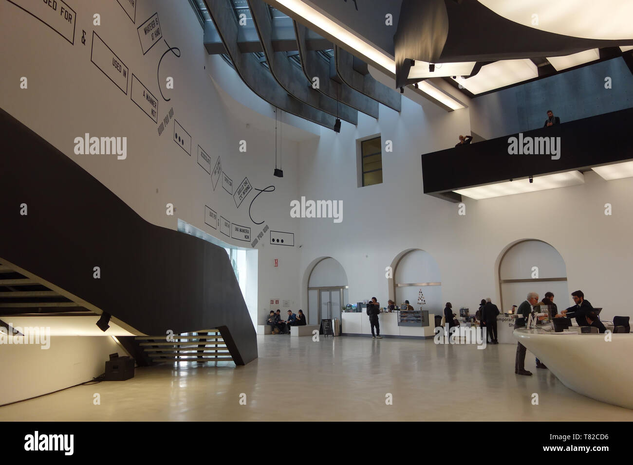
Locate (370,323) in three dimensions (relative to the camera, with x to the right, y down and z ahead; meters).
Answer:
(1.88, 3.19, 15.06)

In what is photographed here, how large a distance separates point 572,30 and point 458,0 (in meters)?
1.25

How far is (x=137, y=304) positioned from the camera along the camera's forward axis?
4.54 meters

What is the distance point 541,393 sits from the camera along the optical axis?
17.7ft

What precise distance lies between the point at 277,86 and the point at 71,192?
44.6 feet

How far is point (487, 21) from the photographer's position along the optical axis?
5684 millimetres

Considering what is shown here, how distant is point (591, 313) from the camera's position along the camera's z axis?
5.85 metres

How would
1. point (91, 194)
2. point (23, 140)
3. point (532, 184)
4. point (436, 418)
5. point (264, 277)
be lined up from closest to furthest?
point (23, 140), point (91, 194), point (436, 418), point (532, 184), point (264, 277)

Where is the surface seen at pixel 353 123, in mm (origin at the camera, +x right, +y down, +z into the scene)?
(1545, -4534, 17891)

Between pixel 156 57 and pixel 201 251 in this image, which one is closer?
pixel 201 251

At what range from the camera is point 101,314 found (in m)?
4.12

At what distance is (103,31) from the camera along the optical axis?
7750mm

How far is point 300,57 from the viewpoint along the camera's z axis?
1205 cm

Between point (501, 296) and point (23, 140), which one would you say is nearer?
point (23, 140)

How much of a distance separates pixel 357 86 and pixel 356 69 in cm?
67

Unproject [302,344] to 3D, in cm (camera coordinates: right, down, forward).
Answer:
(-43, 335, 1287)

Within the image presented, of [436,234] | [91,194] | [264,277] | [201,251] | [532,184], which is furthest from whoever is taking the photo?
[264,277]

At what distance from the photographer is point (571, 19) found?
4.18 m

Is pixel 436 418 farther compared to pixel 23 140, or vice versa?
pixel 436 418

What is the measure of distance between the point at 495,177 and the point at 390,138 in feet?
20.6

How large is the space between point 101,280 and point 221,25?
920 cm

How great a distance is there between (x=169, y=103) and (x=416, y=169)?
9013 millimetres

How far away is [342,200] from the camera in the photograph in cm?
1822
